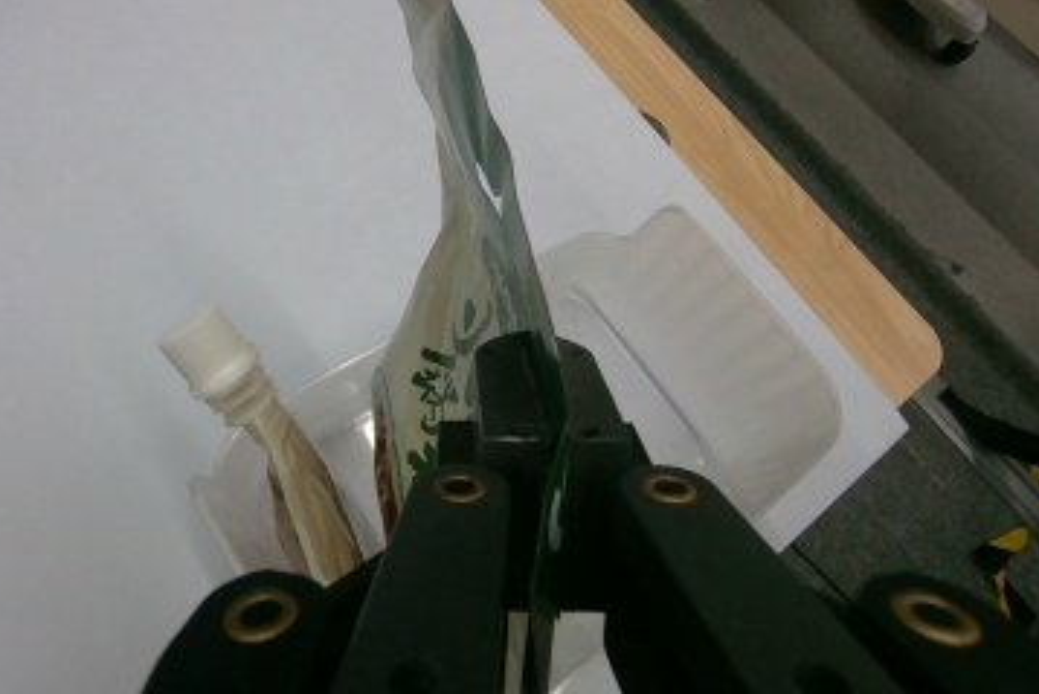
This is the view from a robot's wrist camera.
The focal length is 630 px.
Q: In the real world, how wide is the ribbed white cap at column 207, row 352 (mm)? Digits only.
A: 16
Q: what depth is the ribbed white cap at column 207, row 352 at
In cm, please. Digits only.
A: 15
